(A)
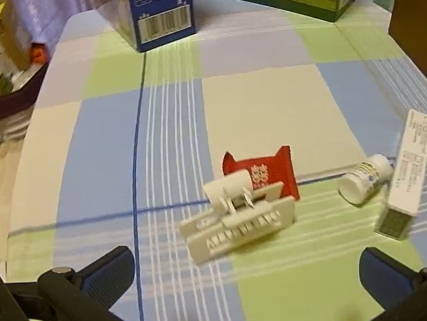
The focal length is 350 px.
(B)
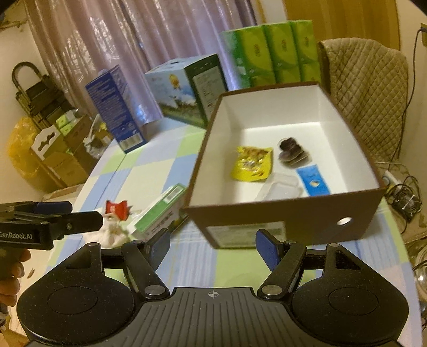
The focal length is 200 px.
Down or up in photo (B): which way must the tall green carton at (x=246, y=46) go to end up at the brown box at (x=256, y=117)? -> Down
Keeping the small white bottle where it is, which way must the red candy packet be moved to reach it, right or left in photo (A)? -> Right
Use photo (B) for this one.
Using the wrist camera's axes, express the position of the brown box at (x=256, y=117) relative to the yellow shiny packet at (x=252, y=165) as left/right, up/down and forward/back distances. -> Right 3.3 cm / up 13.5 cm / forward 8.7 cm
